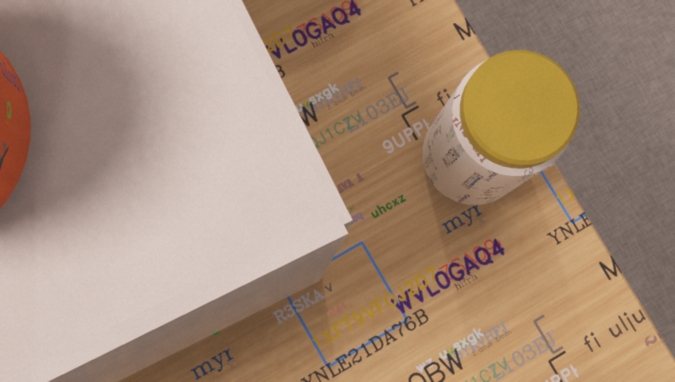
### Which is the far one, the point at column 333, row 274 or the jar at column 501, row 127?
the point at column 333, row 274

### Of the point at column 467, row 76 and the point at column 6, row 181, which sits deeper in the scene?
the point at column 467, row 76

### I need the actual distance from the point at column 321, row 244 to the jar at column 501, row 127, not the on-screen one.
around 18.3 centimetres

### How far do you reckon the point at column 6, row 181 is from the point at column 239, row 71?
around 8.8 centimetres

